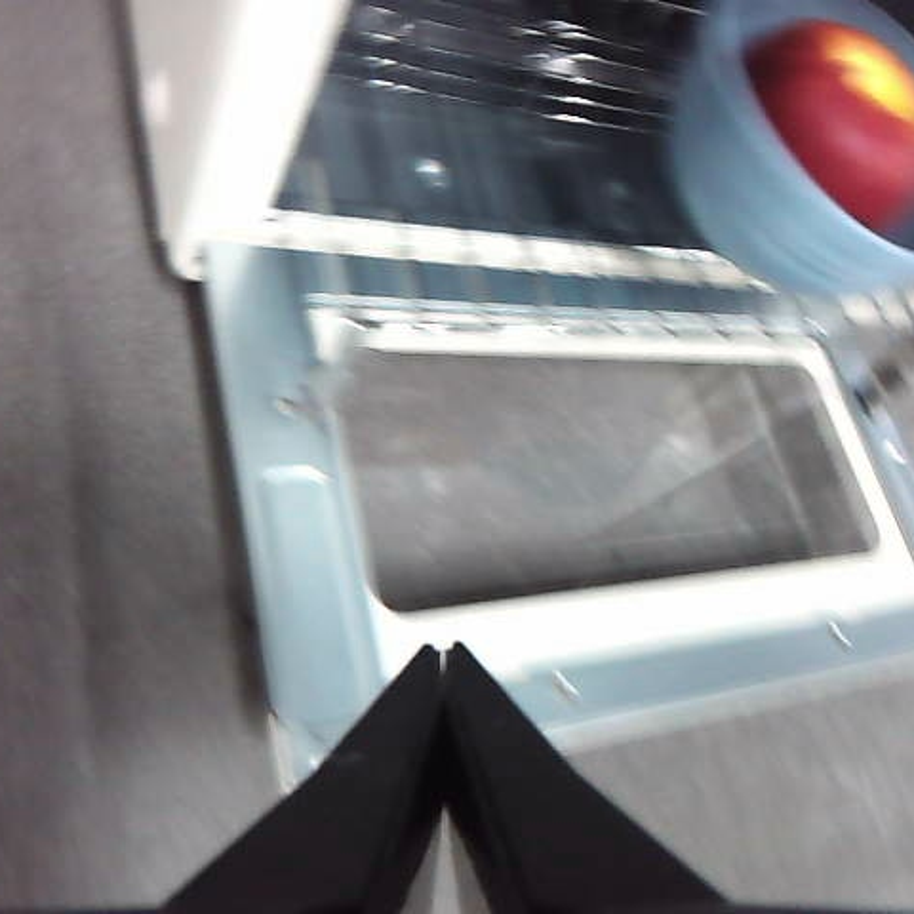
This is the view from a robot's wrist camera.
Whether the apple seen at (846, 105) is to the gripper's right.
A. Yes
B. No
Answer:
A
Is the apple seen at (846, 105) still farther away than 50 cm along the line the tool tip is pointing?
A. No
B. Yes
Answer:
A
